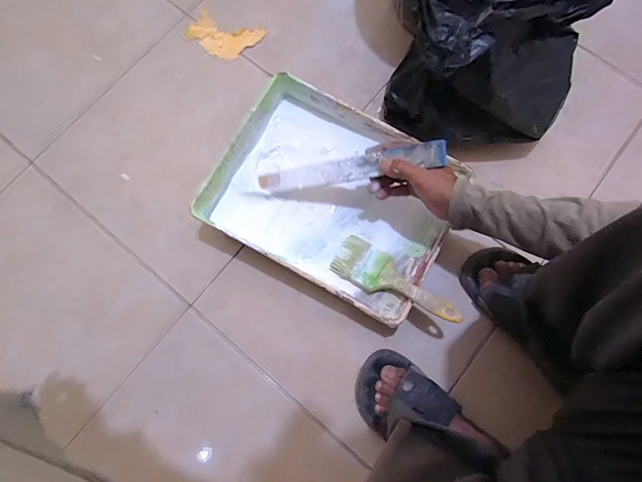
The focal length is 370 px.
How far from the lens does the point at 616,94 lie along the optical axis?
0.641 m

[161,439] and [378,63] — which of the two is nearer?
[161,439]

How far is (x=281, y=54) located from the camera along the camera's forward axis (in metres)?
0.724

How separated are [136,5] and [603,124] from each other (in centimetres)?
91.8

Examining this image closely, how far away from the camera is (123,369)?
60.3 centimetres

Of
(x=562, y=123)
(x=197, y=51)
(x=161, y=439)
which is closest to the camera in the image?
(x=161, y=439)

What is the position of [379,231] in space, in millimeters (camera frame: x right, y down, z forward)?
(95, -16, 593)

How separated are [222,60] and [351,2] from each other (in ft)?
0.921

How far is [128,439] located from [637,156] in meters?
0.926

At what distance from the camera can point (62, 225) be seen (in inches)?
26.47

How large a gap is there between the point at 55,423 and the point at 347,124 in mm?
630

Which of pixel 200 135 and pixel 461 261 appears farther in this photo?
pixel 200 135

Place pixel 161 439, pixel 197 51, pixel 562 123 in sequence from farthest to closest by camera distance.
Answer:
1. pixel 197 51
2. pixel 562 123
3. pixel 161 439

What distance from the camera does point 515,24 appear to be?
49.6 cm

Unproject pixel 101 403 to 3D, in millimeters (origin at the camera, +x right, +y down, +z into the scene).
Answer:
(-331, 246, 583)

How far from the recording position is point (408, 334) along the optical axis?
584 mm

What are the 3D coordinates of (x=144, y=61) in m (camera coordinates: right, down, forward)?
(-0.341, -0.348, 0.743)

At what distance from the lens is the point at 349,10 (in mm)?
733

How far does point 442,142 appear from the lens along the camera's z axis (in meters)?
0.461

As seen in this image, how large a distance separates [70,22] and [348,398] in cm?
89.8

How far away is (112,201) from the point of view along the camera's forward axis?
2.180 ft

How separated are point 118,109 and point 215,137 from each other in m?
0.198

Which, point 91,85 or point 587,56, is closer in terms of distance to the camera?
point 587,56
